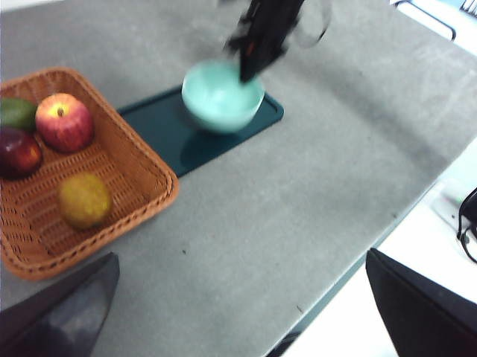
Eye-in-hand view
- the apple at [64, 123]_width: 67mm
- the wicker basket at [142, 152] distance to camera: 433mm
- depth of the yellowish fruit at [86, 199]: 391mm
